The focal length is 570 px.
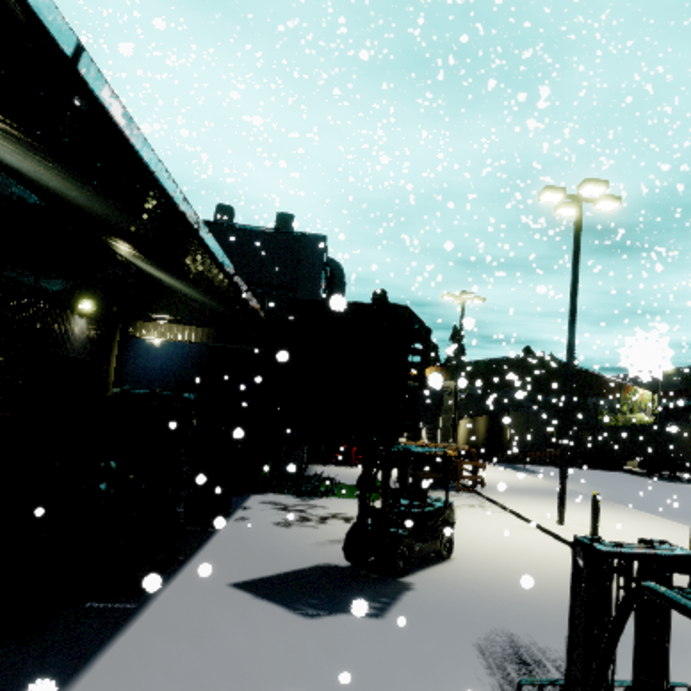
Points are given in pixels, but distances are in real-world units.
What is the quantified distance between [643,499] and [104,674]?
26127 millimetres

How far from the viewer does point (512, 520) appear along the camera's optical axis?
16585 mm

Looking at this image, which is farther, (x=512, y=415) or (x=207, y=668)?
(x=512, y=415)

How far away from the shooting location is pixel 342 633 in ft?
23.9

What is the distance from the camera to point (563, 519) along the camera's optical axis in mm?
15535

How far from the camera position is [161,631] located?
7.16m

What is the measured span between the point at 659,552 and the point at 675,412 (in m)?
67.4

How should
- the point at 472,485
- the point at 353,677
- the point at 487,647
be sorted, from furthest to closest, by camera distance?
the point at 472,485 → the point at 487,647 → the point at 353,677

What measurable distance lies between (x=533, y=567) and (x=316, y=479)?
36.2ft

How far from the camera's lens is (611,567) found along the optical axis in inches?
119

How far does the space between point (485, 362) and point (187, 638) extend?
1912 inches

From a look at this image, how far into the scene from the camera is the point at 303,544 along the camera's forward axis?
12.1 m

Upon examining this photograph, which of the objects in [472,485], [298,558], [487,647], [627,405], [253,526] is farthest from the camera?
[627,405]

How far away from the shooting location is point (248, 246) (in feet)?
80.4

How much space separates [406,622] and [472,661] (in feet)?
4.56

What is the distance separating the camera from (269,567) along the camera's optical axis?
10.3 m

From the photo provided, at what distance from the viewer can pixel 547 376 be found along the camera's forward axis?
53.0 meters

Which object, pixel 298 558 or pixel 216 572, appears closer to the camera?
pixel 216 572

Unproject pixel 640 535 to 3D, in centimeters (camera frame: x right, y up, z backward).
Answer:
(816, -525, -1463)

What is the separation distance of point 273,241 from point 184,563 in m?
16.5

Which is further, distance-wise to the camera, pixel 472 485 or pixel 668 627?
pixel 472 485

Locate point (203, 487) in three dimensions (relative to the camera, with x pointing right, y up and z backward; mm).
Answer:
(-3224, -3356, -13822)

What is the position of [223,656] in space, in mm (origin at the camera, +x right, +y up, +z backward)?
(-1325, -3496, -6499)
